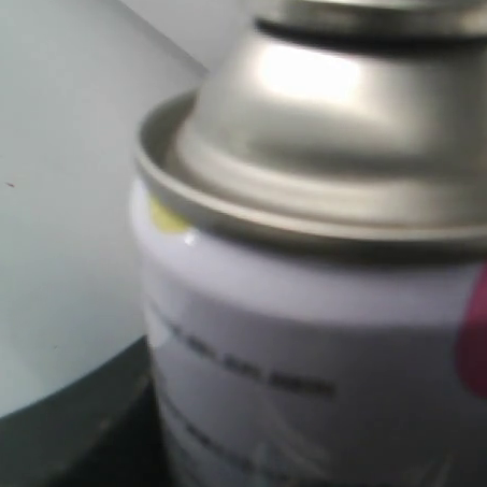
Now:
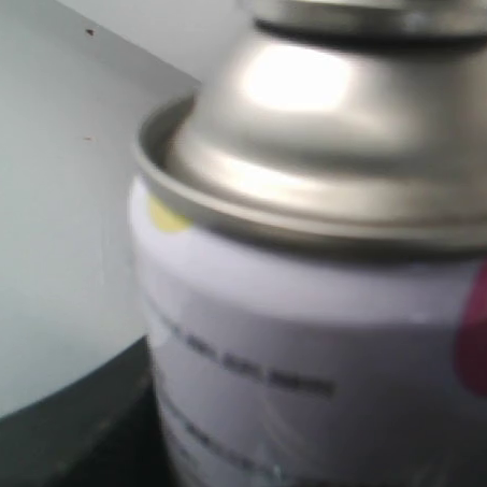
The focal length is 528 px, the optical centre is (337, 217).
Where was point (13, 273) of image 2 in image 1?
[75, 216]
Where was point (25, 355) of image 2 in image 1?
[75, 289]
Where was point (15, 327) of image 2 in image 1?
[70, 263]
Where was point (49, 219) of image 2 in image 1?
[112, 173]
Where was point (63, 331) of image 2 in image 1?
[109, 273]
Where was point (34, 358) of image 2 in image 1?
[82, 293]
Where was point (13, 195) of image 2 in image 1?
[85, 147]
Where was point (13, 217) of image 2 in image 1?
[82, 167]
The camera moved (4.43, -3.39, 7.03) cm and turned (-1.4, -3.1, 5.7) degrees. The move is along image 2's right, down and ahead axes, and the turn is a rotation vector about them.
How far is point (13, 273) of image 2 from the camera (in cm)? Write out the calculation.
Same point in image 1: (75, 216)
Lens distortion: small
Without the rotation = (75, 216) rotated by (1.4, 3.1, -5.7) degrees = (110, 227)
Disparity in x = 110 − 13 = 97 px
Pixels from centre = 110 − 337 = -227 px
Depth = (focal length × move right − pixels from centre × move ahead) / disparity = (528 × 4.43 − (-227) × 7.03) / 97 = (2339.04 − (-1595.81)) / 97 = 3934.85 / 97 = 40.6 cm
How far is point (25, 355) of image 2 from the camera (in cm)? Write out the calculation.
Same point in image 1: (75, 289)
Lens distortion: small
Without the rotation = (75, 289) rotated by (1.4, 3.1, -5.7) degrees = (118, 298)
Disparity in x = 118 − 25 = 93 px
Pixels from centre = 118 − 337 = -219 px
Depth = (focal length × move right − pixels from centre × move ahead) / disparity = (528 × 4.43 − (-219) × 7.03) / 93 = (2339.04 − (-1539.57)) / 93 = 3878.61 / 93 = 41.7 cm
